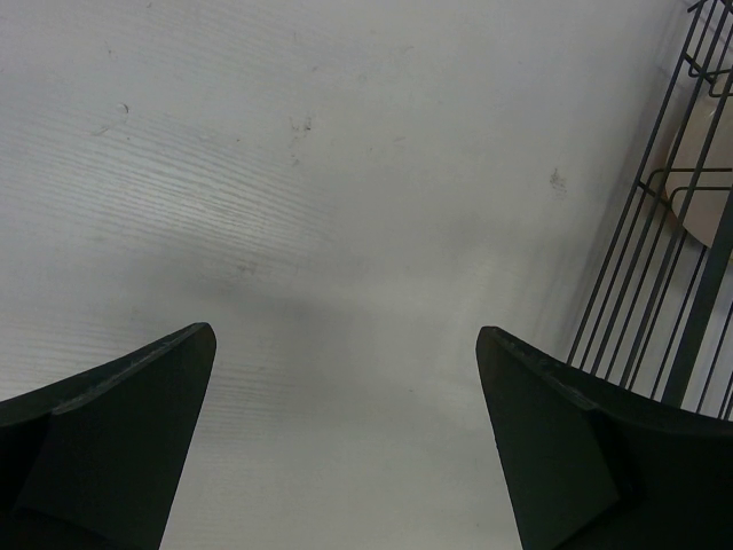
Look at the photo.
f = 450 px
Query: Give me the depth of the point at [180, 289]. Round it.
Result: 10 inches
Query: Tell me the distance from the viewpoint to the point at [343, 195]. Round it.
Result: 11 inches
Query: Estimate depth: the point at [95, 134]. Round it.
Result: 9 inches
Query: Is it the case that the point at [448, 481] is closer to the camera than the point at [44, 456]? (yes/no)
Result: no
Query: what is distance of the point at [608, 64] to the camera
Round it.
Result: 13 inches
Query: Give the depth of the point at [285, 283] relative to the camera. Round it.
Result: 10 inches
